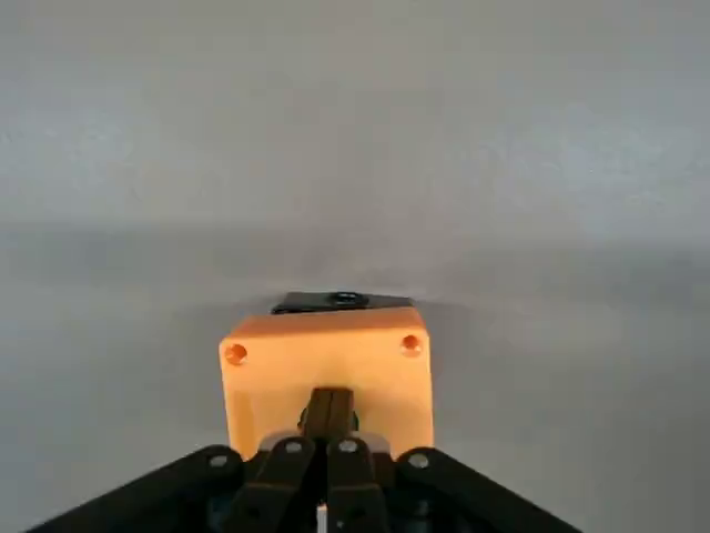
Question: Please determine how far apart the spot at pixel (x=178, y=318) and the spot at pixel (x=478, y=132) are.
A. 19 cm
B. 12 cm
Answer: A. 19 cm

Question: Where along the depth axis is the spot at pixel (x=20, y=156), counting from the camera?
A. 23 cm
B. 16 cm
C. 7 cm
D. 11 cm
Answer: A. 23 cm

Question: Depth comparison between the spot at pixel (x=357, y=392) and the spot at pixel (x=178, y=318): which is farther?
A. the spot at pixel (x=178, y=318)
B. the spot at pixel (x=357, y=392)
Answer: A. the spot at pixel (x=178, y=318)

Question: Say the depth of the spot at pixel (x=252, y=273).
A. 37 cm
B. 23 cm
Answer: B. 23 cm

